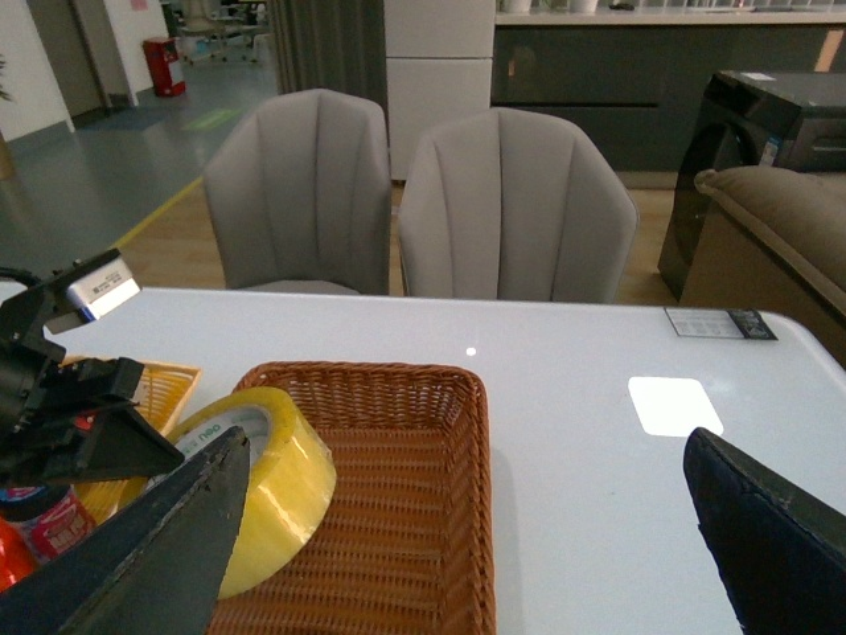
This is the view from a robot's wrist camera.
Prompt: Which way, up or down in the wrist camera picture, should the jaws move so they point straight at the brown basket at (398, 558)?
Response: Should be down.

Prompt: Which way, up or down in the wrist camera picture, should the jaws move so they point straight at the tape at (292, 468)?
Response: Should be down.

Prompt: Find the depth of the brown basket at (398, 558). I need it in cm.
Response: About 43.0 cm from the camera.

Prompt: Left or right: which way must the jaws travel to line up with the tape at (292, 468)?
Response: left

Prompt: what's the side-to-side gap from the fingers to the brown basket at (398, 558)
I need it in cm.
Response: 2.9 cm left, approximately.

Prompt: Tool tip moves 8 cm along its heading. Still short of the tape at (292, 468) afterwards? Reply YES or NO.
Response: YES.

